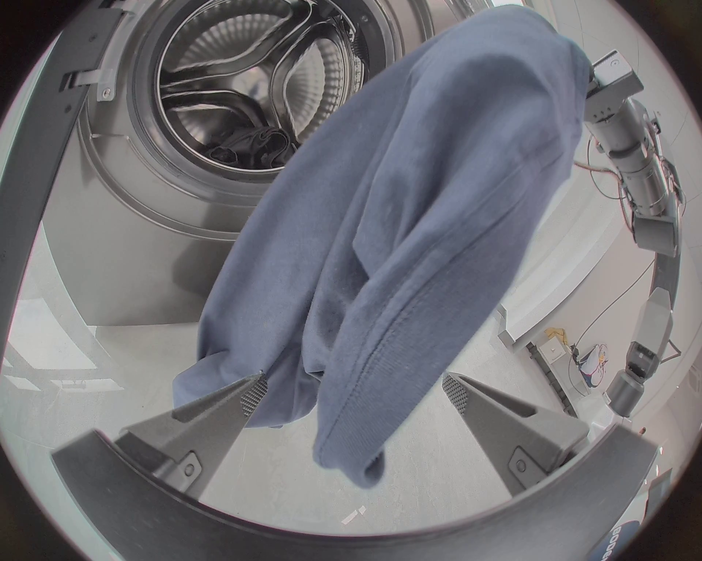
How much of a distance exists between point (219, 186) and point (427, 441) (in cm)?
70.7

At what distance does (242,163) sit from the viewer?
0.831ft

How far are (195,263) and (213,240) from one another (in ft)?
0.169

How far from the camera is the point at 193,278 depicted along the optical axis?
25.8cm

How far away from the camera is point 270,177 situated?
10.02 inches

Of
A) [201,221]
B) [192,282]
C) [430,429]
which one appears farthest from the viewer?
[430,429]

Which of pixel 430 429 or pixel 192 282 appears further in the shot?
pixel 430 429

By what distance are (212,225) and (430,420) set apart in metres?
0.698

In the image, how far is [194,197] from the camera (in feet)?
0.606

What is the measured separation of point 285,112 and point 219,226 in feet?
1.158

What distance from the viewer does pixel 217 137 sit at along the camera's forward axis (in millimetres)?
278

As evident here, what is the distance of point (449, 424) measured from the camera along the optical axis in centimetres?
47.4

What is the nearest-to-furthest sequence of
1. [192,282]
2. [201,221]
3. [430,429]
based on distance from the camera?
1. [201,221]
2. [192,282]
3. [430,429]

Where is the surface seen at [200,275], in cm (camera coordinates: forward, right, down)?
(26.3, -24.8, -0.6)

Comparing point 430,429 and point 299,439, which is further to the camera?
point 430,429

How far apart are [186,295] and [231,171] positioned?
0.741 feet

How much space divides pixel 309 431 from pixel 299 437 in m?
0.025

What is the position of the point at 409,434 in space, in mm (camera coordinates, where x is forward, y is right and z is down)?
(399, 153, 405)

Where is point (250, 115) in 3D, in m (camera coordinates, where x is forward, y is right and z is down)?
(0.317, -0.229, -0.377)

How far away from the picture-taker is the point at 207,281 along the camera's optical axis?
0.914 ft

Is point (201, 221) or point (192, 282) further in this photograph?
point (192, 282)

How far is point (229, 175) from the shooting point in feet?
0.752

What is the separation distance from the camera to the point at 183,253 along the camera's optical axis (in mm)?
220
